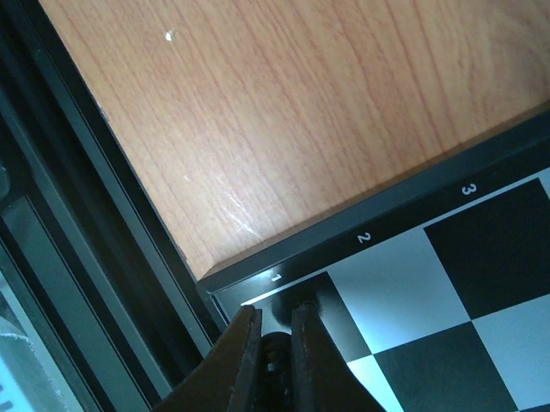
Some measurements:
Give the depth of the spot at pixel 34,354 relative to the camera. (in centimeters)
About 17.1 centimeters
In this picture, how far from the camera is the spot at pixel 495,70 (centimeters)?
About 9.9 centimeters
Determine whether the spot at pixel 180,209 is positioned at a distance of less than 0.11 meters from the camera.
No
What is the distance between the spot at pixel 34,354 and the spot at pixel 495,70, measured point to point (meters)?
About 0.234 meters
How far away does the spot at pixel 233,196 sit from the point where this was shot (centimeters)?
About 12.8 centimeters
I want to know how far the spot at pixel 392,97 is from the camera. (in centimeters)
About 10.8 centimeters
